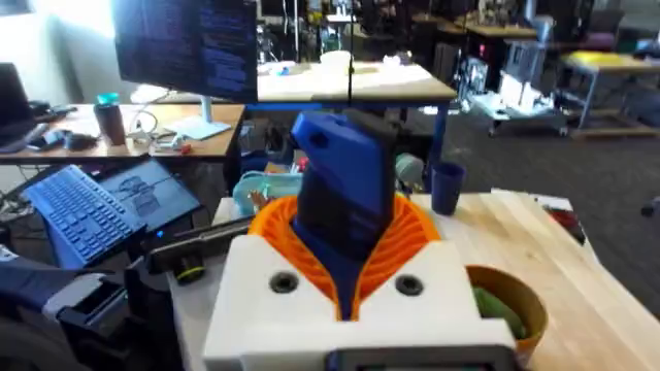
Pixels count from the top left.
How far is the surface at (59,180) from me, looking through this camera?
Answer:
It's about 1.00 m away.
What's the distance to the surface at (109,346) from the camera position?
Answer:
0.33 m.
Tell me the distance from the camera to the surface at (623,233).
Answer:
It's 2.39 m away.
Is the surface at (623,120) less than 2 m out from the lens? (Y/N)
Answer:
N
